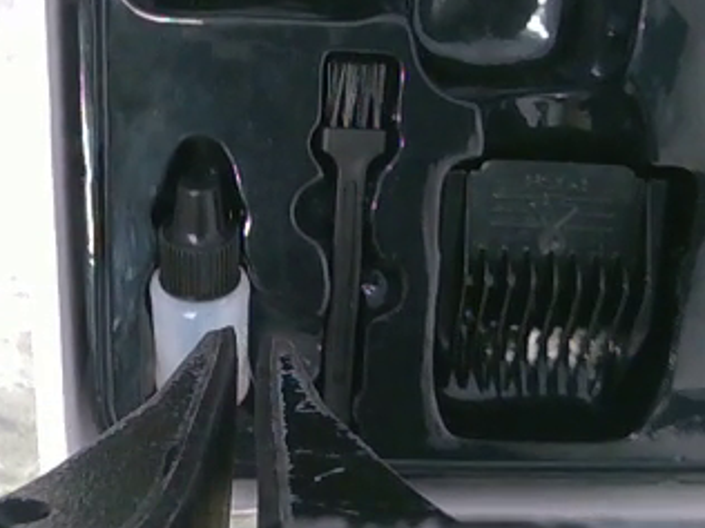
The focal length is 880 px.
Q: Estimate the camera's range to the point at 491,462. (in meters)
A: Approx. 0.193 m
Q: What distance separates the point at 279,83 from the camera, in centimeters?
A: Approx. 16.6 cm
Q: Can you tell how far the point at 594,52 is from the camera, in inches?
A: Approx. 7.2 in
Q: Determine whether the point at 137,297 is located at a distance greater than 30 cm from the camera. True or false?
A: False
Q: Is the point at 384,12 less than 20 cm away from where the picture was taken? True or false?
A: True
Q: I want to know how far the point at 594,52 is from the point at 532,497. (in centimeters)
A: Approx. 9.6 cm
